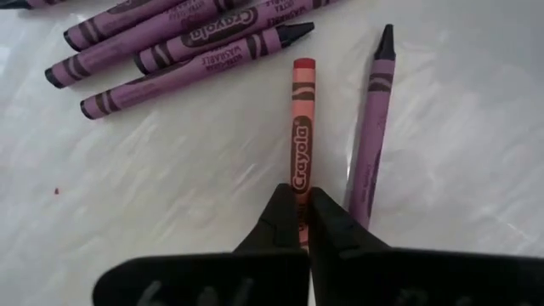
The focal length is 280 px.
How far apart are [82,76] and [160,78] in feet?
0.108

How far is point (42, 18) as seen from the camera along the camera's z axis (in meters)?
0.116

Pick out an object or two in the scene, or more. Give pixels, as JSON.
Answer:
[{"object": "red crayon", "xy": [301, 145]}]

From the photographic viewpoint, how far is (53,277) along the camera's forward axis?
0.417 ft

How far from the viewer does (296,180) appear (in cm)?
10.1

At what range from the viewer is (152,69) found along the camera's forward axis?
0.110 metres

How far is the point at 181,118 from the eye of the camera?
0.384ft

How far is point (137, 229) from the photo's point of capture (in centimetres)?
12.4

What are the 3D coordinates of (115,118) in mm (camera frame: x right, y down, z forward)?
(-68, -15, 118)

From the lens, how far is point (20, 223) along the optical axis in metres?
0.125

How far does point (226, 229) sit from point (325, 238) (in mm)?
62

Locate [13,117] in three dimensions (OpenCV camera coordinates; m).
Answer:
(-0.114, -0.016, 0.120)

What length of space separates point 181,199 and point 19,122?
0.079 m

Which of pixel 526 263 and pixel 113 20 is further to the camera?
pixel 113 20

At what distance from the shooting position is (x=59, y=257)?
0.126 meters

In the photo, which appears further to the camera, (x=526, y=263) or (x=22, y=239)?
(x=22, y=239)
